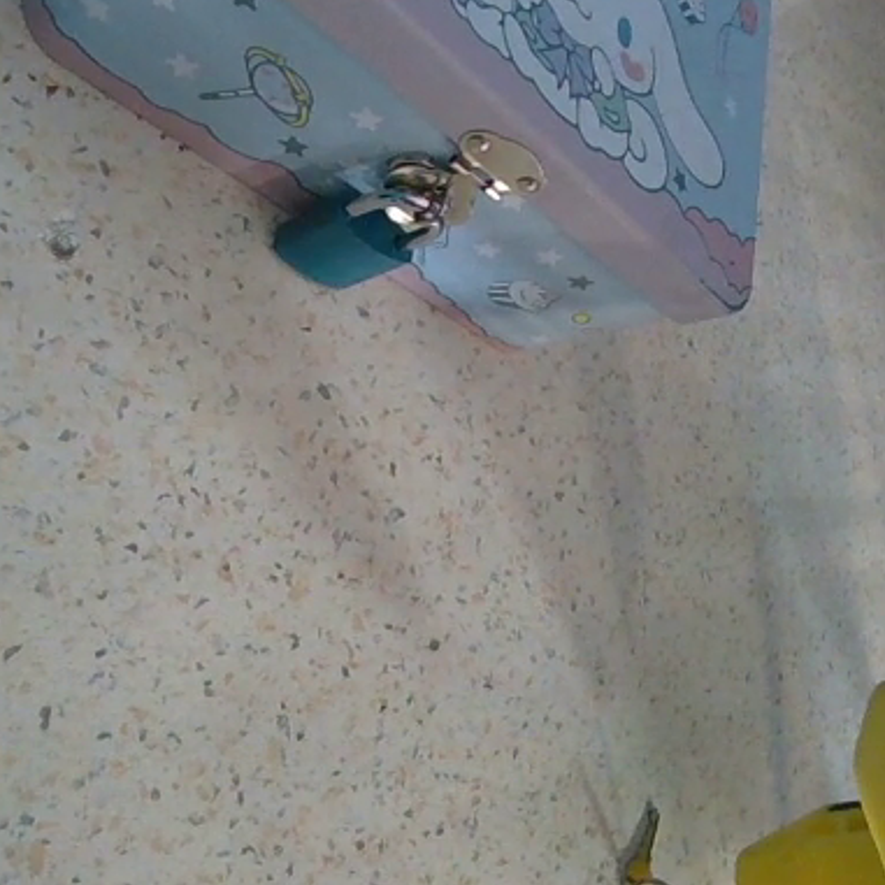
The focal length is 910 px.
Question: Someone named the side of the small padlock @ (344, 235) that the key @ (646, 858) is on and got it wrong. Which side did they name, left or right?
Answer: left

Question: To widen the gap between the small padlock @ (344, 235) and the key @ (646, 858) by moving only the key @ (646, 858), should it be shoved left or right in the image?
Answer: right

